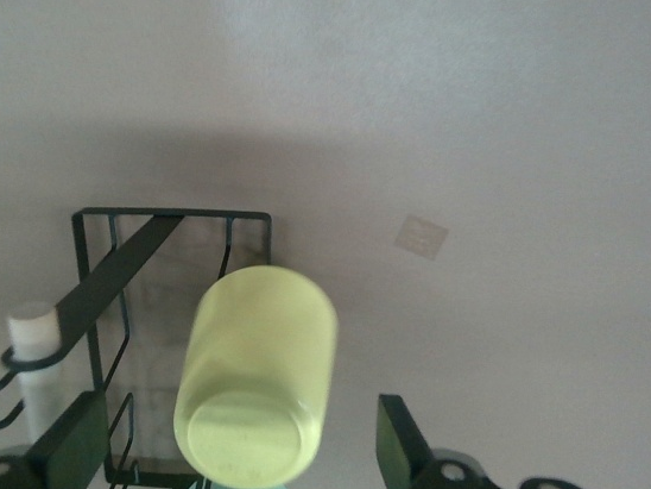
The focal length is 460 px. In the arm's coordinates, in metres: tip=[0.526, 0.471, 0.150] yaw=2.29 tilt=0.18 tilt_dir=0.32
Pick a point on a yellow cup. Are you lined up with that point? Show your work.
Yellow cup: pixel (253, 382)
Where the gripper would land: (251, 383)
Error right in the picture ≈ 0.001 m
Error up in the picture ≈ 0.000 m
Picture right, in the arm's axes = (cos(yaw), sin(yaw)) = (cos(2.29), sin(2.29)) = (-0.659, 0.752)
Picture up, in the arm's axes = (-sin(yaw), cos(yaw)) = (-0.752, -0.659)
Move = error right × picture right + error up × picture up = 0.001 × (-0.659, 0.752) + 0.000 × (-0.752, -0.659) = (-0.001, 0.001) m
Goal = tip + move = (0.526, 0.471) + (-0.001, 0.001) = (0.525, 0.472) m
Length of the move = √((-0.001)² + 0.001²) = 0.001 m
Lined up (within 0.02 m)? 0.001 < 0.02, so yes
